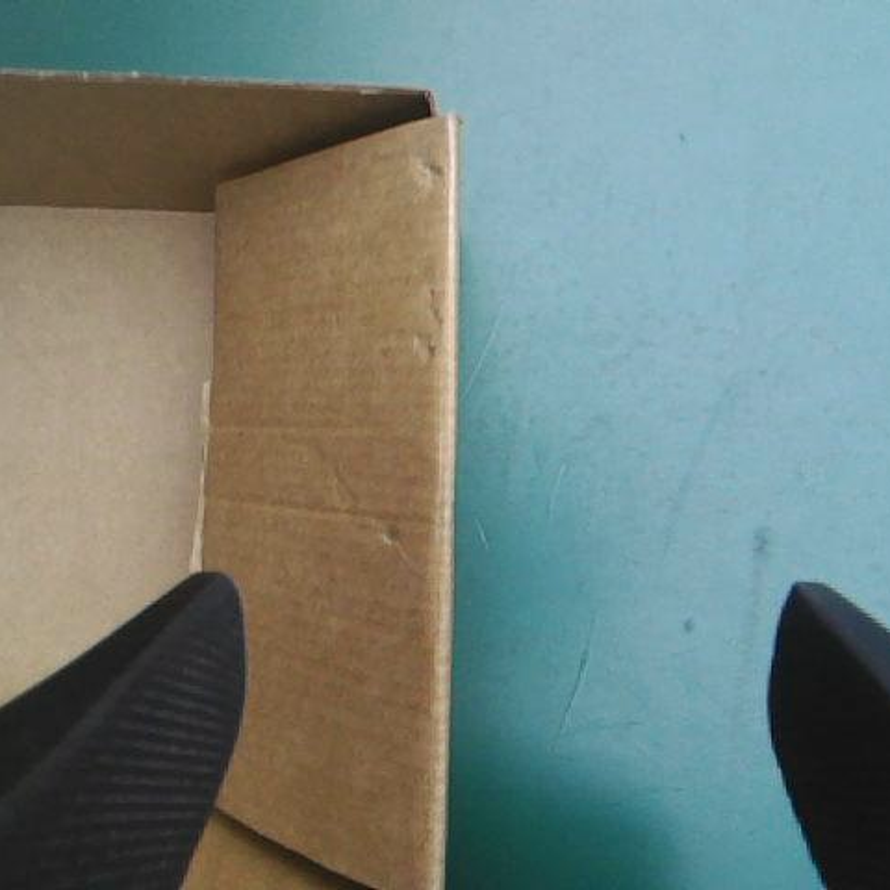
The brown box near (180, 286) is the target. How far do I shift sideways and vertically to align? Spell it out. Left eleven centimetres / up zero centimetres.
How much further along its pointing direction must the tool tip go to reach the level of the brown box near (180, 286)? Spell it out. Twenty centimetres.
